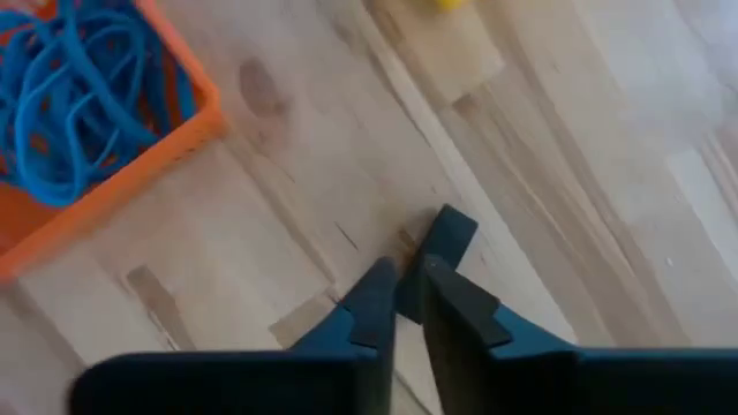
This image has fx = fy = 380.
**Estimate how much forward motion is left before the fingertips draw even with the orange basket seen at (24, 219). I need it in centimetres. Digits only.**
7

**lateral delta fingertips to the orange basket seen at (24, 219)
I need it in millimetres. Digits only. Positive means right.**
-181

